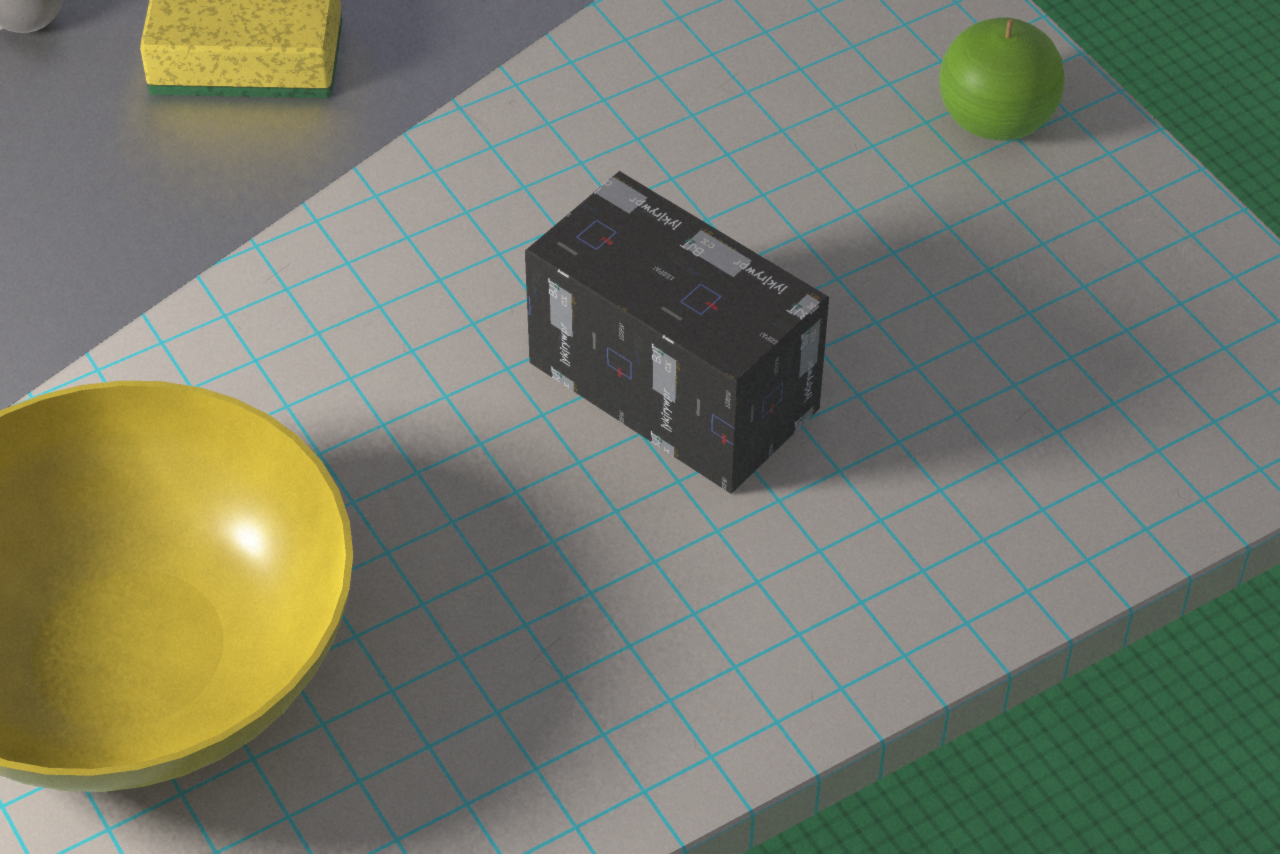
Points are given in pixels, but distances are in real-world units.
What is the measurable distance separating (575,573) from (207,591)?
15.8 cm

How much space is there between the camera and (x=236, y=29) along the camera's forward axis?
1344mm

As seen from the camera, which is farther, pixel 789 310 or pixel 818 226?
pixel 818 226

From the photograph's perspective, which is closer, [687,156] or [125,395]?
[125,395]

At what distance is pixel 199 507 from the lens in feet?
3.858

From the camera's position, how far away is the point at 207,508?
1175mm

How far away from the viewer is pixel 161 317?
1.268m

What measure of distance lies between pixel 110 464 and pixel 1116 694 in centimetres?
115.5

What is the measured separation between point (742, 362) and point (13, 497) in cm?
31.8

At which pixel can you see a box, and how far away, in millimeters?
(675, 330), 1161 millimeters

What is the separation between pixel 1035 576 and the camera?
3.854ft

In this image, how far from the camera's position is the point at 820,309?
3.851 feet

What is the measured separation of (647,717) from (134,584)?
22.9 centimetres

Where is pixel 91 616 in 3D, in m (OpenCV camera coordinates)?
(-0.233, 0.081, 1.154)

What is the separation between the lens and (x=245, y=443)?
116.3 cm

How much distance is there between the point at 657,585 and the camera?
1171 millimetres

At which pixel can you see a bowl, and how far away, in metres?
(157, 581), 1.166 metres

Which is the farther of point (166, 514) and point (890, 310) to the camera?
point (890, 310)

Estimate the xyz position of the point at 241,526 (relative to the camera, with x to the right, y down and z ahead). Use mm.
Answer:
(-172, 43, 1169)
